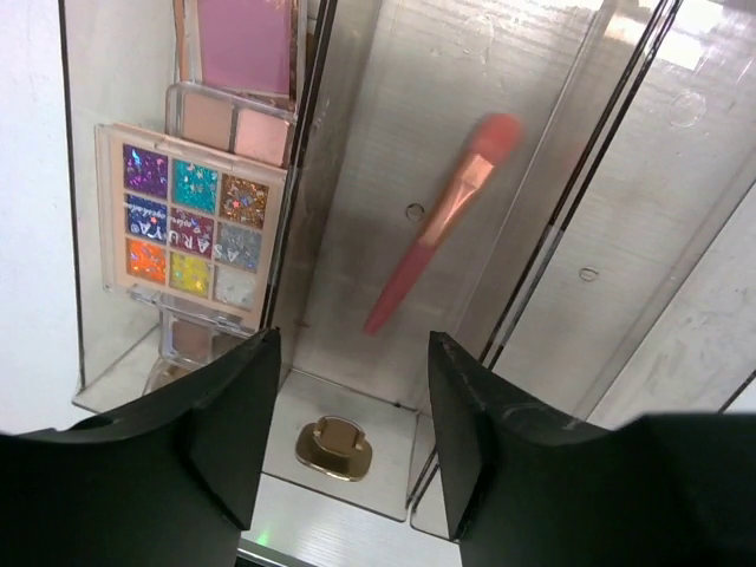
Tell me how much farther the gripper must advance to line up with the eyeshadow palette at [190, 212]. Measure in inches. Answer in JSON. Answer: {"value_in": 2.0}
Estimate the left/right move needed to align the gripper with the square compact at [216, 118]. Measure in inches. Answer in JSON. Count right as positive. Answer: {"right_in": -2.0}
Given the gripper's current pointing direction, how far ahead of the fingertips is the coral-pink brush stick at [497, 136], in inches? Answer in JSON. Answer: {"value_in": 3.0}
